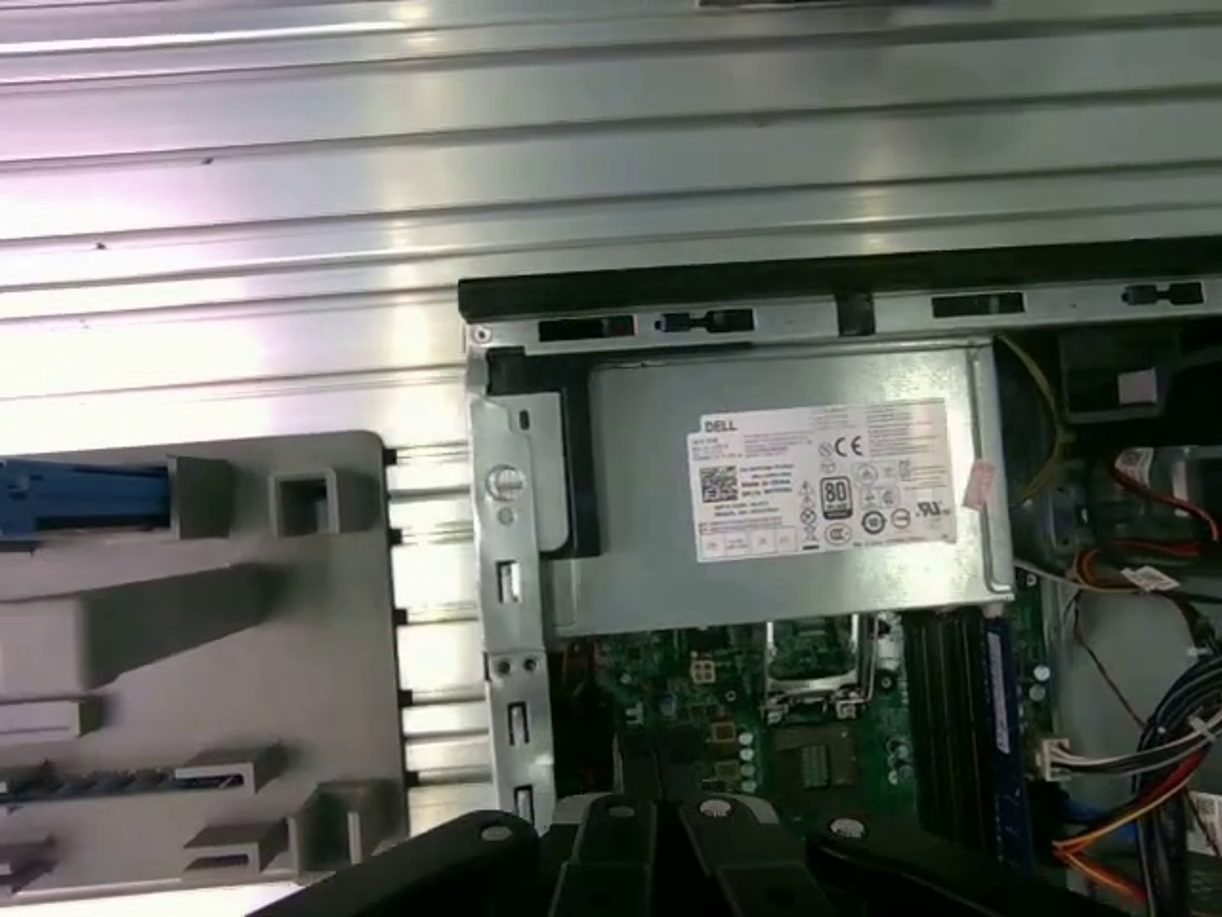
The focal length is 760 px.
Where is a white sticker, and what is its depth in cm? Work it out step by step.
Pixel: (842, 476)
Edge pixels: (692, 490), (949, 468)
Apparent size = √((949 - 692)² + (490 - 468)²) = 258 px
Physical size ≈ 7.6 cm
Distance = focal length · physical size / apparent size = 760 · 7.6 / 258 = 22.4 cm
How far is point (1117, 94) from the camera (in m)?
0.40
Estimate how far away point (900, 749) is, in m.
0.35
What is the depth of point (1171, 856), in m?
0.31
